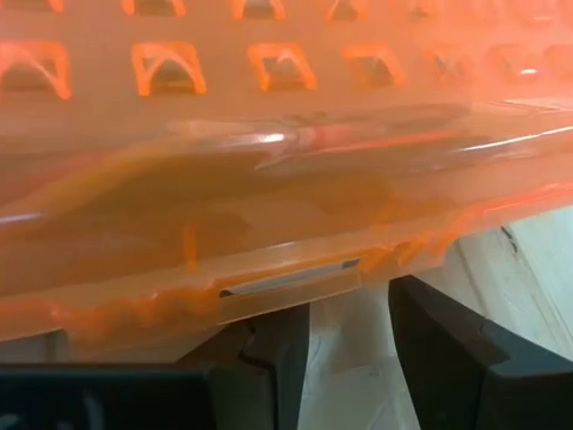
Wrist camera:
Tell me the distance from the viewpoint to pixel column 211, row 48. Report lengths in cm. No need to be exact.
7 cm.
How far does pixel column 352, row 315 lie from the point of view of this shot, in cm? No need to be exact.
11 cm.
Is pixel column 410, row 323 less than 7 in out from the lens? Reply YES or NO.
YES.
